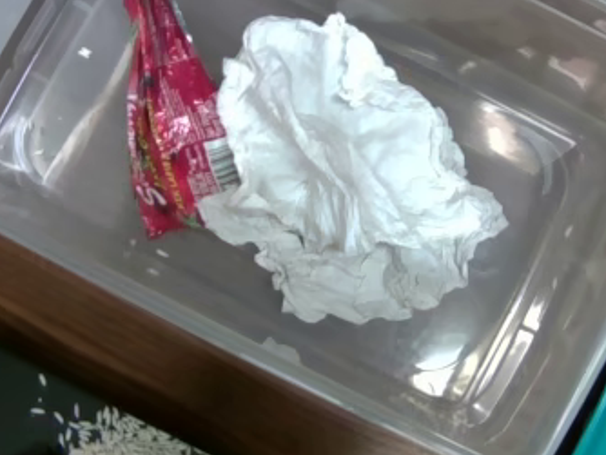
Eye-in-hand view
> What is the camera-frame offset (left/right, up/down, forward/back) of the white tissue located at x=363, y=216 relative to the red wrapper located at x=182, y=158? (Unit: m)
right: 0.091 m, then down: 0.030 m, then back: 0.009 m
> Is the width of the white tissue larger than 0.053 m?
yes
